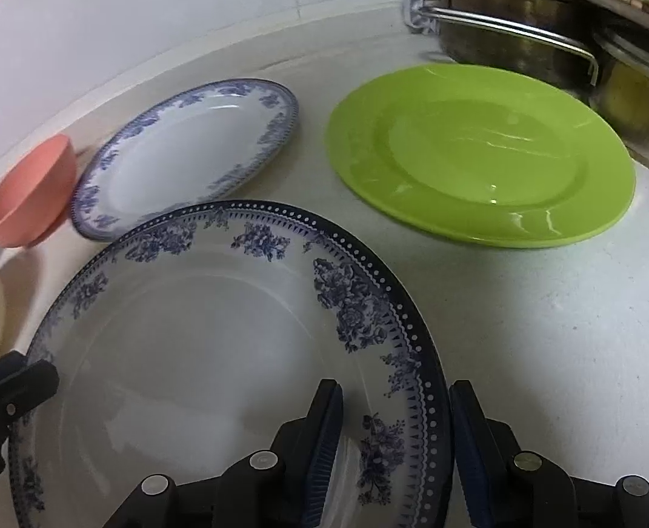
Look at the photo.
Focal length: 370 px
Please identify which of pixel (x=435, y=507) and pixel (x=156, y=250) is nearest the camera.
Pixel (x=435, y=507).

Please identify which of pixel (x=488, y=42) and pixel (x=285, y=285) is nearest the camera.
Pixel (x=285, y=285).

how far away is pixel (x=435, y=507) from pixel (x=156, y=250)
Use cm.
About 16.9 cm.

How far into the scene is pixel (x=639, y=265), counting from the camera (cm)?
About 15.5 cm.

How far off is pixel (x=146, y=453) from whoever took this picture (cm)?
About 13.9 cm.

How far away does pixel (x=528, y=338) sit from the point where this was shot (cm)?
About 14.7 cm.

